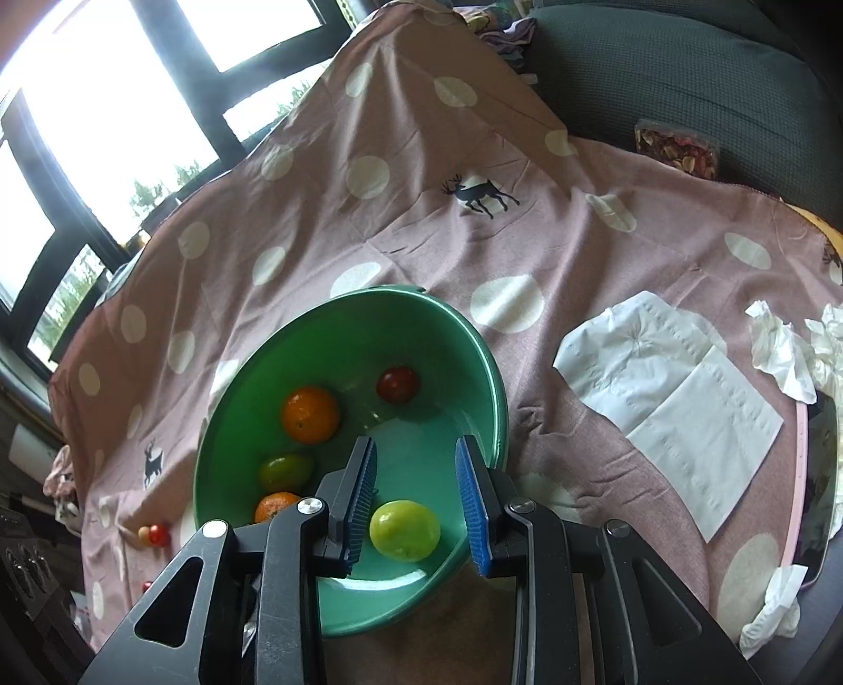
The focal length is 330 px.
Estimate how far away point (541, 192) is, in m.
0.350
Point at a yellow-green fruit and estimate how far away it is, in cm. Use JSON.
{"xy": [405, 531], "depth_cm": 14.3}
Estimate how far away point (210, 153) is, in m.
0.809
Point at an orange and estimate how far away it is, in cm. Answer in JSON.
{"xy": [311, 410], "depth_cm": 22.3}
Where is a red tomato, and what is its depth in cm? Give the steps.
Location: (399, 383)
Edges: (383, 399), (412, 370)
Apparent size = √((412 − 383)² + (399 − 370)²) = 41 px
Actual size ≈ 3.0 cm
Distance from the camera = focal length × actual size / apparent size = 330 × 3.0 / 41 = 24.1 cm
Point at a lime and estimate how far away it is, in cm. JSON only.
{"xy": [288, 472], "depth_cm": 21.2}
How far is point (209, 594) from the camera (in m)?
0.043
